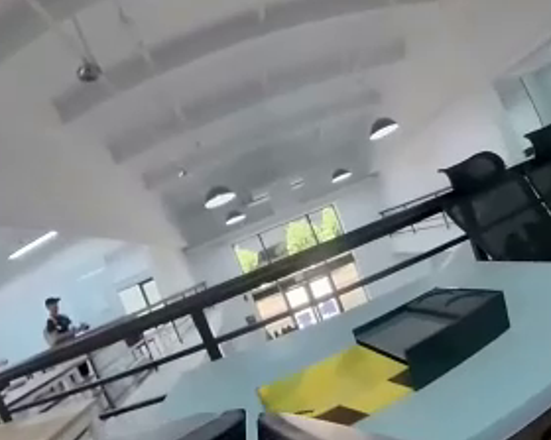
[INFO] the point at (258,4) z-depth: 312 cm
[INFO] the point at (34,79) depth value: 246 cm
[INFO] proximity winner the point at (449,439) vs the point at (243,128): the point at (449,439)
